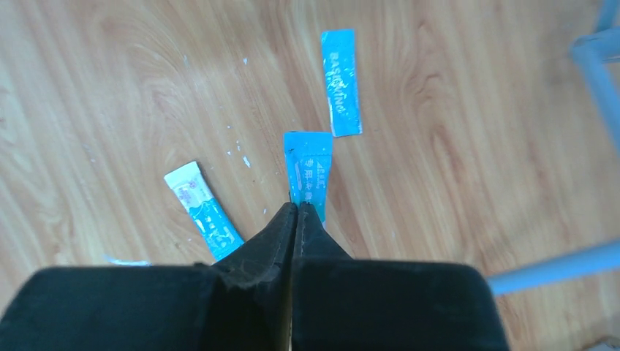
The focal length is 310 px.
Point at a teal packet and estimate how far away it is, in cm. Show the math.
Location: (308, 145)
Opposite edges: (289, 177), (328, 179)
Apparent size = sqrt((328 - 289)**2 + (179 - 177)**2) = 39 px
True size ~ 1.8 cm
Distance from the camera = focal length * true size / apparent size = 310 * 1.8 / 39 = 14.3 cm
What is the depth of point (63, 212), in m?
0.205
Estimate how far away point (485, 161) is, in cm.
26.1
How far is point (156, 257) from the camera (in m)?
0.218
